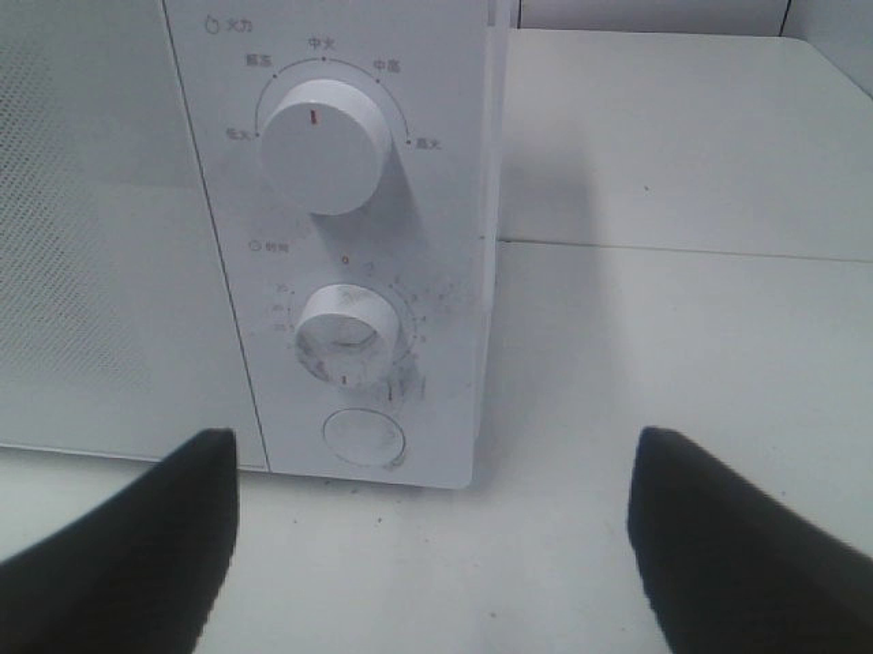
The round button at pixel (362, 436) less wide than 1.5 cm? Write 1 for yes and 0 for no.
0
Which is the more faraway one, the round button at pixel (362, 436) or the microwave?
The round button
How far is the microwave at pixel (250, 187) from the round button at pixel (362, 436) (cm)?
12.0 cm
